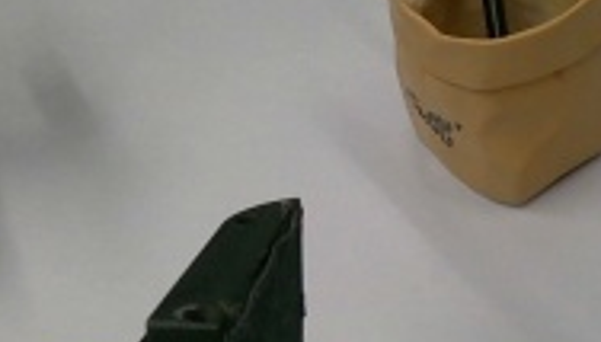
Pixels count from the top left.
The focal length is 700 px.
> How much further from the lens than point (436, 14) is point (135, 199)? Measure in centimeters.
around 7.4 centimetres
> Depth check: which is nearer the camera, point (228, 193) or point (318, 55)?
point (228, 193)
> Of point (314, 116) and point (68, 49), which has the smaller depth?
point (314, 116)
